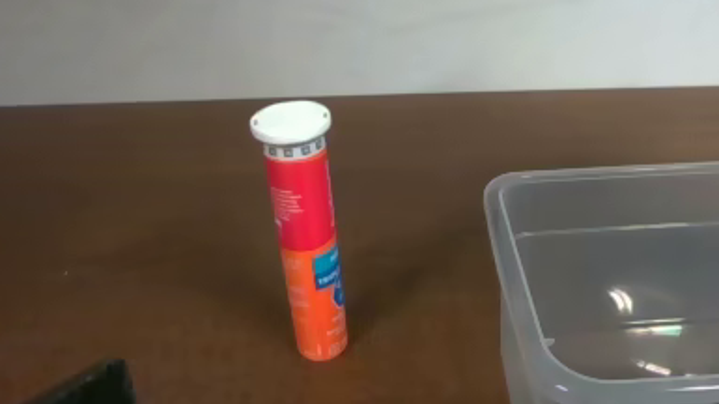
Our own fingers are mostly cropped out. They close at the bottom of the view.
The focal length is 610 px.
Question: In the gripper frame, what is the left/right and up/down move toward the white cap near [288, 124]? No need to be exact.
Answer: left 64 mm, down 24 mm

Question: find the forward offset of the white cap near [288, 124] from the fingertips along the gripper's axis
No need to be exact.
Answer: 174 mm

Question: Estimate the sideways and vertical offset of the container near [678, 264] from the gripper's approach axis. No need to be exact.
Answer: right 130 mm, down 114 mm

